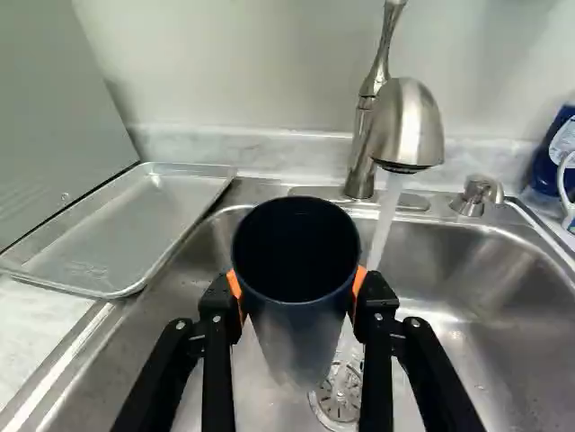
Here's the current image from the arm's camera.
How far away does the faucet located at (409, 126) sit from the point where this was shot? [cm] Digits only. 14.3
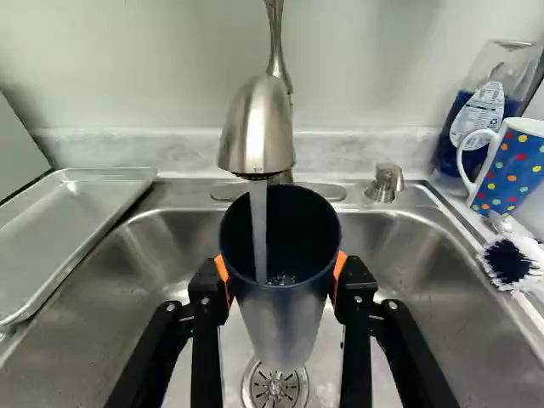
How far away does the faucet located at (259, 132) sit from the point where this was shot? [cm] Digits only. 12.4
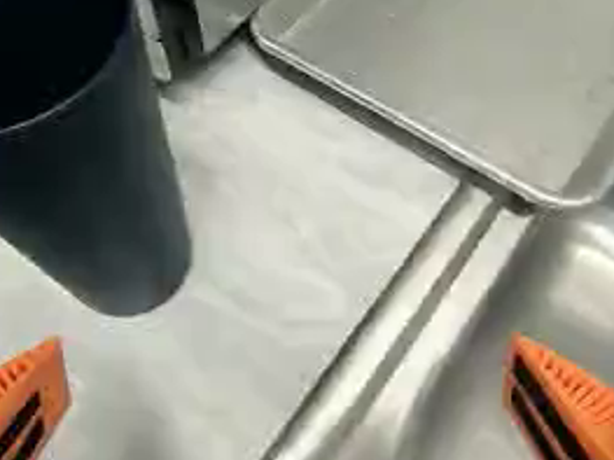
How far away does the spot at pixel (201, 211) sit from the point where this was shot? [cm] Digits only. 32.4
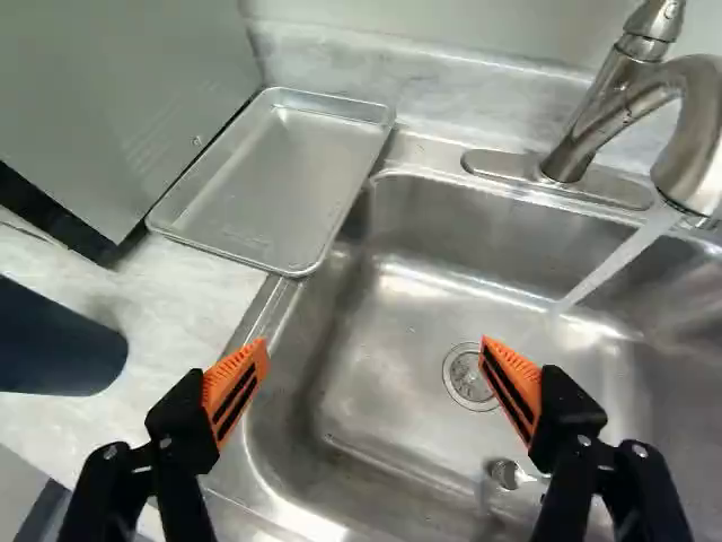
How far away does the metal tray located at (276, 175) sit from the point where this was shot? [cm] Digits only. 39.6
